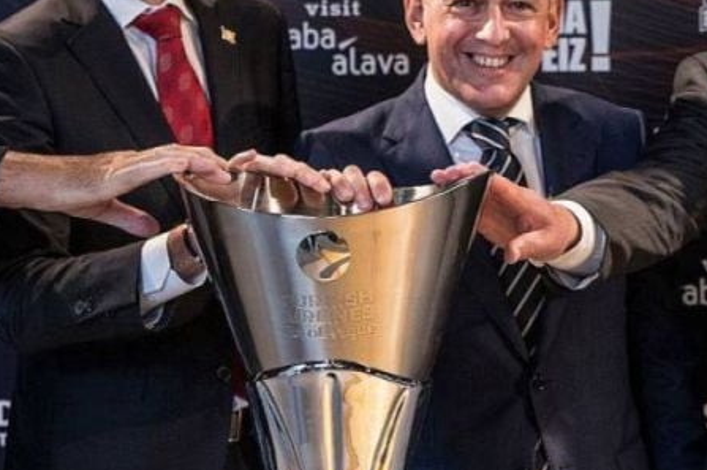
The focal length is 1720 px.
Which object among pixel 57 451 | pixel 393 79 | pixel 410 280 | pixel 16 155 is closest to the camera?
pixel 410 280

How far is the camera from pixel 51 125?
8.34 ft

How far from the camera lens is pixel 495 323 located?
8.46 ft

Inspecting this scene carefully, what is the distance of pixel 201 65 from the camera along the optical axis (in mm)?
2722

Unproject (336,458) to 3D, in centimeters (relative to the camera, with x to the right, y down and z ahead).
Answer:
(-2, 22, 170)

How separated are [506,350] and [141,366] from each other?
544 millimetres

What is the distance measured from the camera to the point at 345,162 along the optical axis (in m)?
2.67

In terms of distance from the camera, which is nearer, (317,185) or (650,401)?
(317,185)

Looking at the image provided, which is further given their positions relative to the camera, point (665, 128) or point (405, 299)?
point (665, 128)

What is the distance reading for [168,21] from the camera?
268cm

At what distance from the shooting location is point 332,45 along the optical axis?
3411 millimetres

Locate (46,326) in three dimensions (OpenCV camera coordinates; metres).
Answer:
(-0.42, 0.13, 2.37)

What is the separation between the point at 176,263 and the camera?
2142mm

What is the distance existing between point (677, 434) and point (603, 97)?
3.05 ft

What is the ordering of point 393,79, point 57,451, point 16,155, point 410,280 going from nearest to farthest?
point 410,280
point 16,155
point 57,451
point 393,79

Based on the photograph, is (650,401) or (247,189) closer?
(247,189)

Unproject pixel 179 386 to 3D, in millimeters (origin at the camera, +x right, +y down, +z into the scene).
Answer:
(-256, 223, 2526)

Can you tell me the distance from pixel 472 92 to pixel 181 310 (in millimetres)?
612

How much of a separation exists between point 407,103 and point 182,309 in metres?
0.58

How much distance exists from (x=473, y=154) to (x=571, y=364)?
0.36 meters

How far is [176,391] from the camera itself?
2526mm

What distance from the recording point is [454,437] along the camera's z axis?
2.56m

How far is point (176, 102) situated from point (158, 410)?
477 mm
